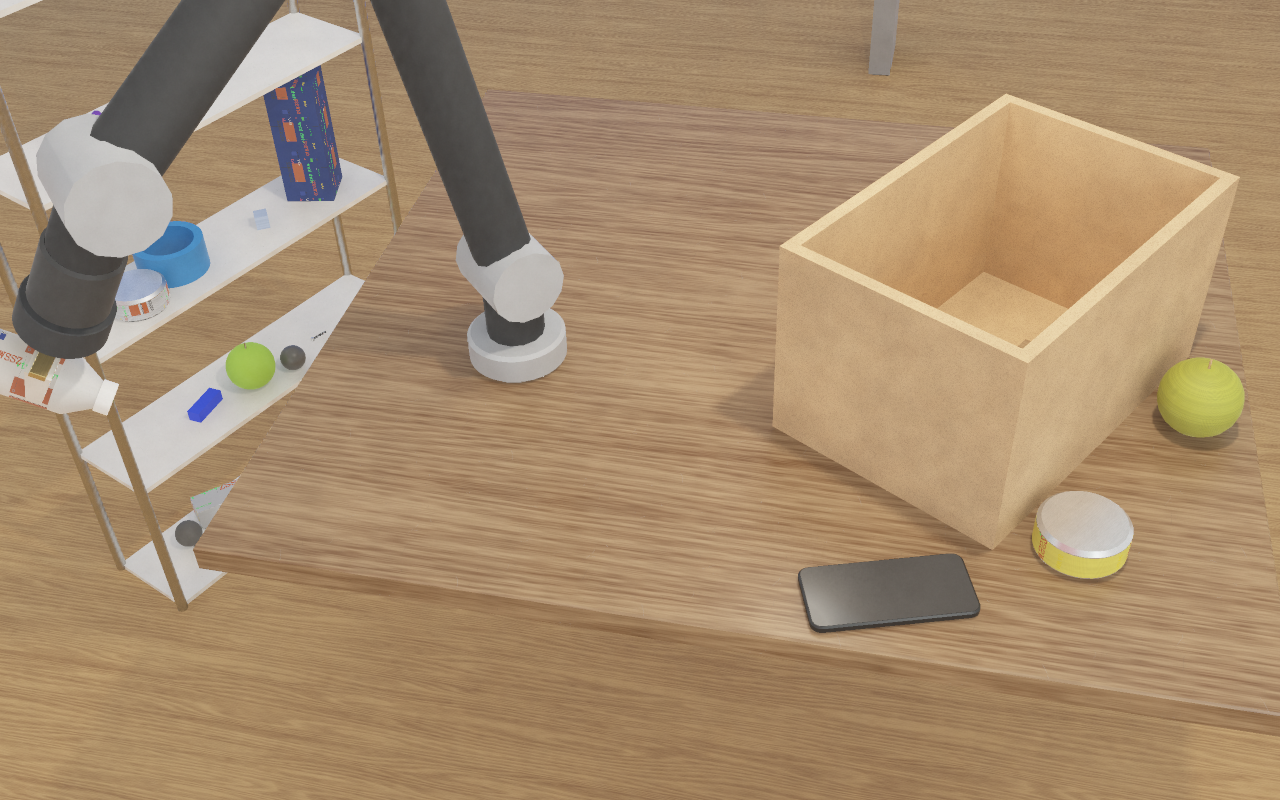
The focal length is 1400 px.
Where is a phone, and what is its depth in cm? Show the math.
Position in the image: (887, 593)
Endpoints: (803, 601), (972, 584)
Size in the image = √((972 - 803)² + (601 - 584)²) = 170 px
Physical size ≈ 15.2 cm
Depth = focal length · physical size / size in the image = 1400 · 15.2 / 170 = 125.2 cm
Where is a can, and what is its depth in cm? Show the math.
Position in the image: (1082, 534)
Endpoints: (1035, 523), (1129, 546)
Size in the image = √((1129 - 1035)² + (546 - 523)²) = 97 px
Physical size ≈ 8.2 cm
Depth = focal length · physical size / size in the image = 1400 · 8.2 / 97 = 118.4 cm
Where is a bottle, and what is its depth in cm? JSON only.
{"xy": [64, 385], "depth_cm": 121.8}
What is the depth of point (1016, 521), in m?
1.30
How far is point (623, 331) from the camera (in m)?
1.55
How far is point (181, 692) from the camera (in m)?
2.05
